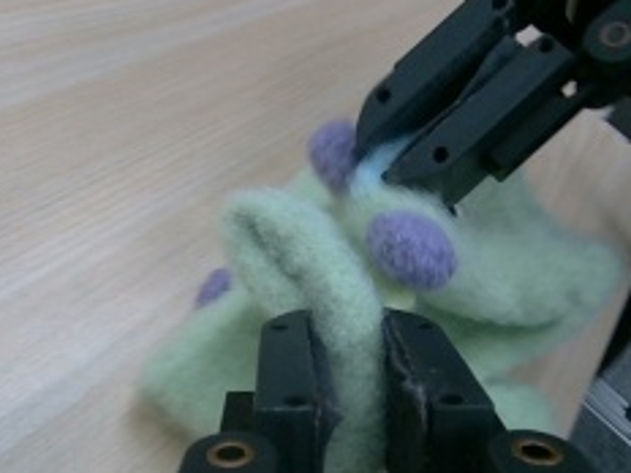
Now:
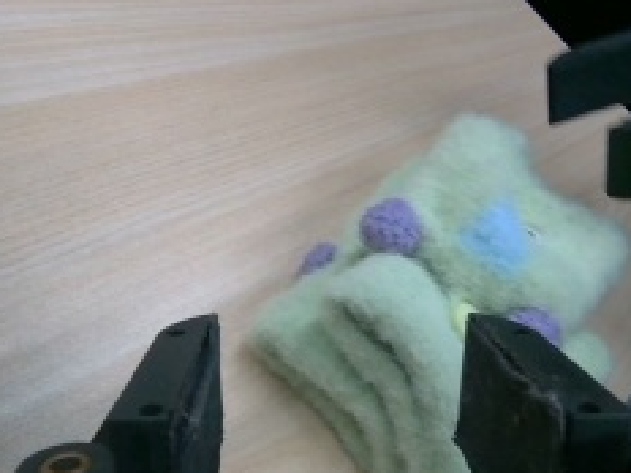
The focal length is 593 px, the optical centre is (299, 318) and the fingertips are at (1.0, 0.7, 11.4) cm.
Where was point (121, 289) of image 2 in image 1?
out of view
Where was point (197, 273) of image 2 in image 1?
[77, 336]
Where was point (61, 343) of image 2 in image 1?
out of view
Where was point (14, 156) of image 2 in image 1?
out of view
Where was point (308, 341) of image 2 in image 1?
[196, 393]
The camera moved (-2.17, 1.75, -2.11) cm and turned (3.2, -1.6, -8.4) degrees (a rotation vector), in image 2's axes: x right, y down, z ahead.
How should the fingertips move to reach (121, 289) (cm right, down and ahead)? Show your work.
Match in image 1: out of view, so can't triangulate
Estimated depth ≈ 15.1 cm
Right of the camera = (x - centre x) × depth / focal length = (121 - 299) × 15.1 / 593 = -4.5 cm
Down from the camera = (y - centre y) × depth / focal length = (289 - 318) × 15.1 / 593 = -0.7 cm
From the fingertips = (right, down, depth) - fingertips = (-4.5, -0.7, 15.1) - (1.0, 0.7, 11.4) = (-5.5, -1.4, 3.7) cm
Would the fingertips close on that exact spot? no
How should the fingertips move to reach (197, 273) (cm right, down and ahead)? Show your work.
Match in image 1: (77, 336)
Lens distortion: small
With the camera's turn undone = (77, 336) rotated by (-3.2, 1.6, 8.4) degrees = (93, 338)
Disparity in x = 93 - 197 = -104 px
Pixels from centre = 93 - 299 = -206 px
Depth = (focal length × move right - pixels from centre × move ahead) / disparity = (593 × (-2.17) - (-206) × (-2.11)) / (-104) = (-1286.81 - 434.66) / (-104) = -1721.47 / (-104) = 16.6 cm
Right of the camera = (x - centre x) × depth / focal length = (197 - 299) × 16.6 / 593 = -2.9 cm
Down from the camera = (y - centre y) × depth / focal length = (273 - 318) × 16.6 / 593 = -1.3 cm
From the fingertips = (right, down, depth) - fingertips = (-2.9, -1.3, 16.6) - (1.0, 0.7, 11.4) = (-3.9, -2.0, 5.2) cm
Would the fingertips close on that exact spot? no
